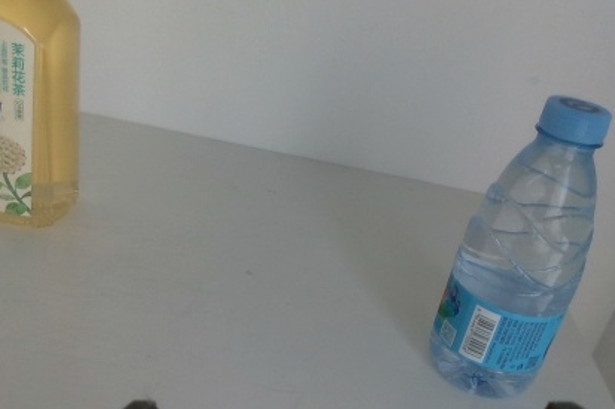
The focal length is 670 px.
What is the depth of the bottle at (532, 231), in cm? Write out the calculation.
Real size ≈ 17.0 cm
Endpoints: (469, 390), (584, 101)
Size in the image = √((584 - 469)² + (390 - 101)²) = 311 px
Distance from the camera = focal length × real size / size in the image = 670 × 17.0 / 311 = 36.6 cm
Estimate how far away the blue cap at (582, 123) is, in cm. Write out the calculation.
Real size ≈ 3.1 cm
Endpoints: (542, 111), (606, 130)
Size in the image = √((606 - 542)² + (130 - 111)²) = 67 px
Distance from the camera = focal length × real size / size in the image = 670 × 3.1 / 67 = 31.0 cm
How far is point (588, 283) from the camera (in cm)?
71.4
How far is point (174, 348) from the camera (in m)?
0.375
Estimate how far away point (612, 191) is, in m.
0.653
